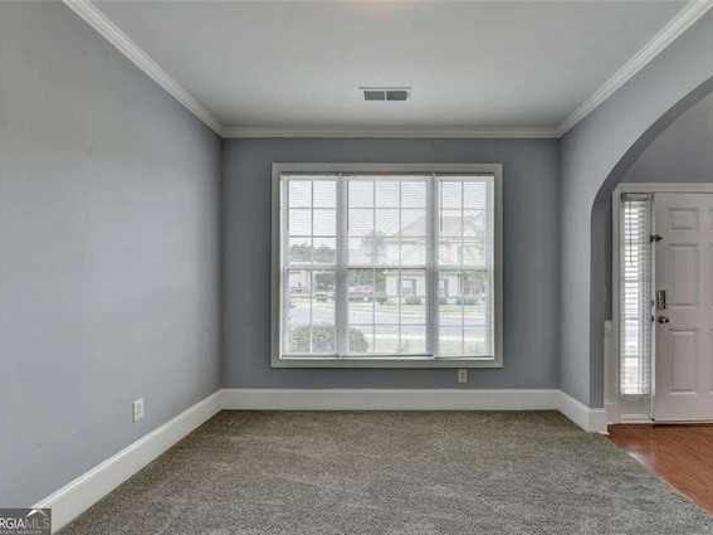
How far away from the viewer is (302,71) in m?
3.04

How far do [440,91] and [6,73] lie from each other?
2581 millimetres

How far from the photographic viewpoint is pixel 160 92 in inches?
126

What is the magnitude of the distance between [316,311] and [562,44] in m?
2.90

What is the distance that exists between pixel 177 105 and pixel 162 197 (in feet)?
2.51

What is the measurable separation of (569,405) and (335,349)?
2.18 meters

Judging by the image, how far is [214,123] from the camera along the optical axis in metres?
4.06

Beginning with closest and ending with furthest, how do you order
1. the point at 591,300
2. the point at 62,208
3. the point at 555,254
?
1. the point at 62,208
2. the point at 591,300
3. the point at 555,254

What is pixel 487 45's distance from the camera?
265 centimetres

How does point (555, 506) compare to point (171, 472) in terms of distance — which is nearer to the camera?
point (555, 506)

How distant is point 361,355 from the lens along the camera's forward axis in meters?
4.20

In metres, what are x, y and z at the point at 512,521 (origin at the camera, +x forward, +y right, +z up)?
(2.28, 0.82, -1.33)

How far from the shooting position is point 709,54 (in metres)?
2.14

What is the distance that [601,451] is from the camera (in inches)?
124

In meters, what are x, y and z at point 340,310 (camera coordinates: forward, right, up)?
(4.23, -0.15, -0.41)

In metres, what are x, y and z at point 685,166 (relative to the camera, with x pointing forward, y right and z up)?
(3.76, 2.89, 0.88)

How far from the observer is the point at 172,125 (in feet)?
11.1

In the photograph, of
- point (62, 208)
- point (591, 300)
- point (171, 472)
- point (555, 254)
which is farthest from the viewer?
point (555, 254)

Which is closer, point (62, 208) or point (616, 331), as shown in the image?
point (62, 208)

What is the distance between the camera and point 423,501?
2.50 m

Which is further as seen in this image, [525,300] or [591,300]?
[525,300]

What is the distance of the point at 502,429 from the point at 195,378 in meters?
2.60

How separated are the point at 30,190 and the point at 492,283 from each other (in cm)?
353
